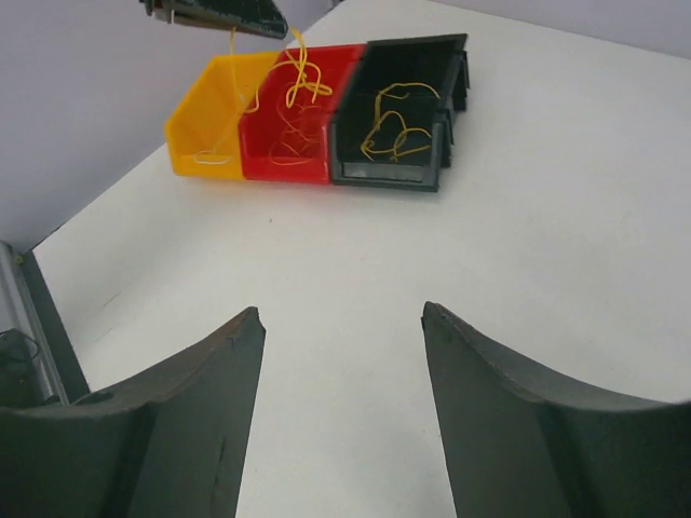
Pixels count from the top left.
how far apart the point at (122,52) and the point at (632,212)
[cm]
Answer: 70.2 cm
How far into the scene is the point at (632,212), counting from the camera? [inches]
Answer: Estimated at 14.8 in.
